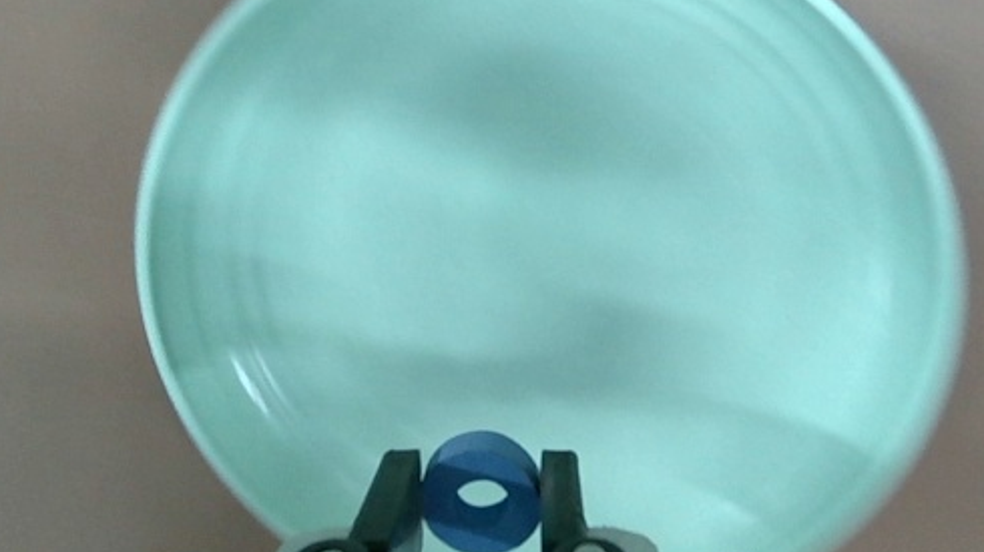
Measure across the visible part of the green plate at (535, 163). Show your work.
True size ≈ 18.9 cm
Edges: (143, 182), (962, 266)
Size in the image = √((962 − 143)² + (266 − 182)²) = 823 px
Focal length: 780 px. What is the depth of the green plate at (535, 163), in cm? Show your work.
Depth = focal length × true size / size in the image = 780 × 18.9 / 823 = 17.9 cm
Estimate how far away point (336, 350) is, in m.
0.215
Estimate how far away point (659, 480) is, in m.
0.219
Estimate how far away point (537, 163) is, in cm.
19.5
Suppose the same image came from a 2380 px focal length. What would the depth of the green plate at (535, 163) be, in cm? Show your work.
Depth = focal length × true size / size in the image = 2380 × 18.9 / 823 = 54.7 cm
